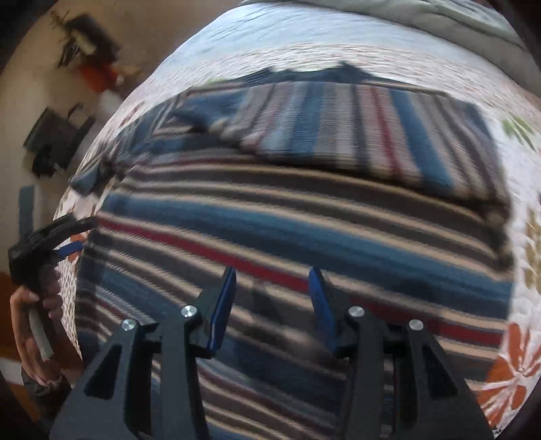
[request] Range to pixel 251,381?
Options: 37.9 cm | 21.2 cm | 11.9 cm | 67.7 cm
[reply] 11.9 cm
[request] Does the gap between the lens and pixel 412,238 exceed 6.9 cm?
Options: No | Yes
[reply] Yes
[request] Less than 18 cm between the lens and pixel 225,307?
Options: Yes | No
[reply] Yes
